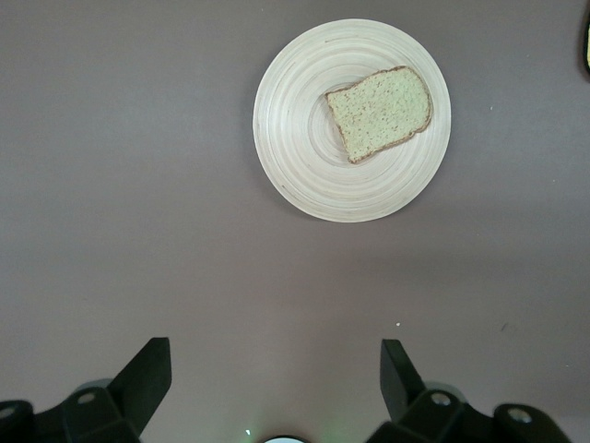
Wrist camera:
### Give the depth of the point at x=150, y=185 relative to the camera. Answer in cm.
61.6 cm

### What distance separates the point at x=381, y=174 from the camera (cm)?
57.7 cm

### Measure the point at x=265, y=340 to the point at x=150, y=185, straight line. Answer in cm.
34.5 cm

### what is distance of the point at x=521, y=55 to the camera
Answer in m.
0.554 m

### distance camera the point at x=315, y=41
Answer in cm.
53.7 cm

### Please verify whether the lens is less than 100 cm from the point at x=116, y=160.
yes

